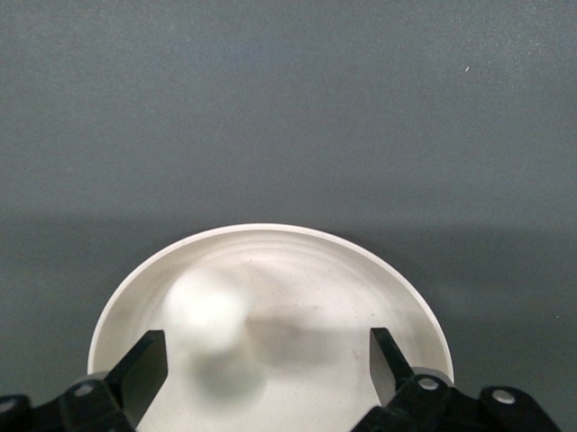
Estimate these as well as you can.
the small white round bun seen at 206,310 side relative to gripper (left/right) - left
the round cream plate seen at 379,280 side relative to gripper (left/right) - right
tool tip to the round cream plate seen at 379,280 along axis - 2.4cm
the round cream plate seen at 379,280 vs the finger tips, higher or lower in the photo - higher
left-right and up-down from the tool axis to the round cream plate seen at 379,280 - right by 5.7cm; up by 2.8cm
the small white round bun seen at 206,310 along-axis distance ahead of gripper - 4.1cm
